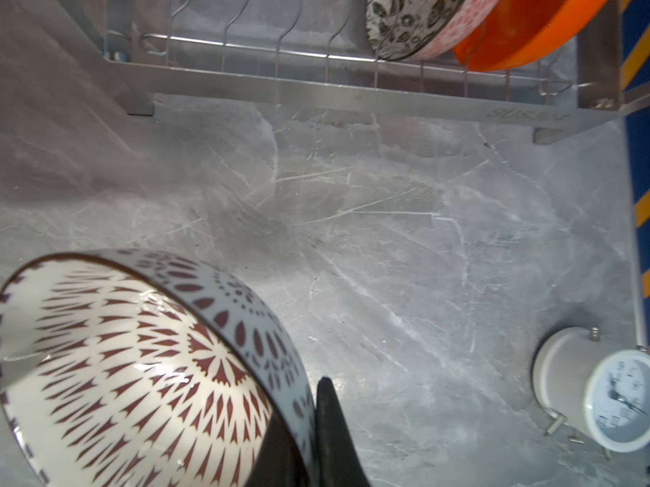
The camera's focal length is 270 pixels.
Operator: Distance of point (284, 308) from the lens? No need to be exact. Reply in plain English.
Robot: Looking through the camera, point (284, 308) is about 0.24 m away.
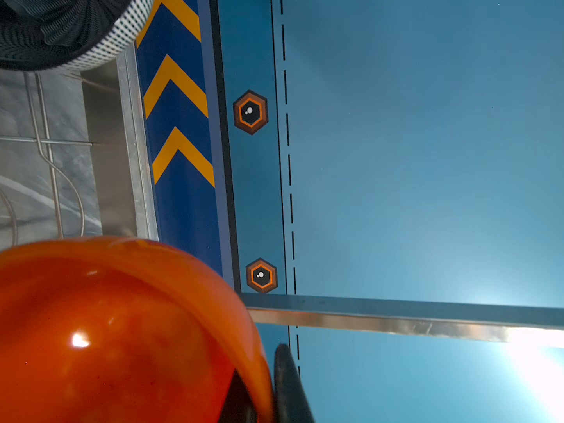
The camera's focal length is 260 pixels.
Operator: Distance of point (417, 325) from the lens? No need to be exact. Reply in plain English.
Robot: Looking through the camera, point (417, 325) is about 0.15 m away.
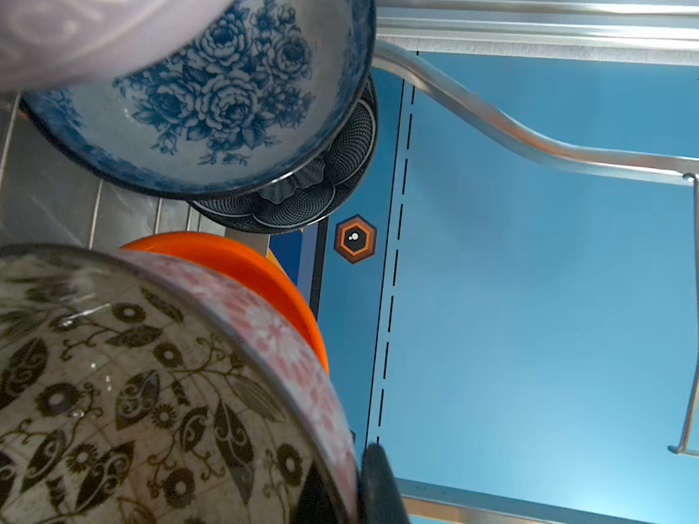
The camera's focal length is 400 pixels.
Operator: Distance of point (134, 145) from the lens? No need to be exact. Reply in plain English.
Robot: Looking through the camera, point (134, 145) is about 0.15 m away.
